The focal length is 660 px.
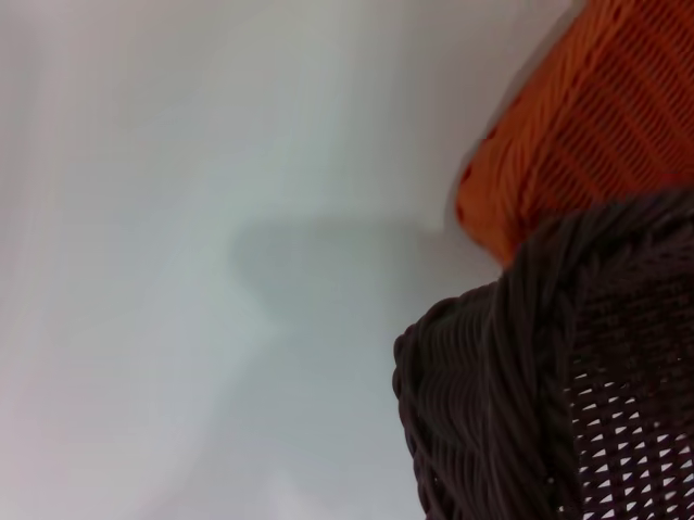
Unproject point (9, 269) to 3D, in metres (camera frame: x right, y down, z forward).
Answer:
(-0.144, 0.004, 0.284)

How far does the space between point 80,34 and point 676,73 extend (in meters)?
0.34

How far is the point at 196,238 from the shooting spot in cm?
31.3

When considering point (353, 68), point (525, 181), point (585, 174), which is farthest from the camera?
point (585, 174)

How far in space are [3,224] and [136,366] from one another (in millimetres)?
85

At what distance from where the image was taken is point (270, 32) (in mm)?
311

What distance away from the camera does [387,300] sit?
36.0cm

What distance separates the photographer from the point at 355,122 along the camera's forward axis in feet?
1.10

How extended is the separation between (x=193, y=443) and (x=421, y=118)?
204 millimetres

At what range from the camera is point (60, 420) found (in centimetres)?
30.2

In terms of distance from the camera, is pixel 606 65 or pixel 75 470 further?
pixel 606 65

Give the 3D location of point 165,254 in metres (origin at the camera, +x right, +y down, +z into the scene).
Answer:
(-0.085, -0.003, 0.309)

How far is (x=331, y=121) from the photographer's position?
330 mm

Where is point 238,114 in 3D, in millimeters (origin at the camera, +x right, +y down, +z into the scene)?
(-51, -69, 312)

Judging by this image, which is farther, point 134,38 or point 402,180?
point 402,180

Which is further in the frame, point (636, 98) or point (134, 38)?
point (636, 98)

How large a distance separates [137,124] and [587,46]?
0.655 feet

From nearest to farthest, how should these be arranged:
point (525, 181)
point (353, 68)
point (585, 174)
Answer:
point (525, 181) < point (353, 68) < point (585, 174)

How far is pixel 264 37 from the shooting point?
311mm

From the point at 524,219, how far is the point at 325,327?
0.12 meters

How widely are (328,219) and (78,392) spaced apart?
5.63 inches

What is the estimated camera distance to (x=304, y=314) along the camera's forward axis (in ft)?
1.12

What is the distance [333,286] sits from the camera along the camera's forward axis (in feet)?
1.13
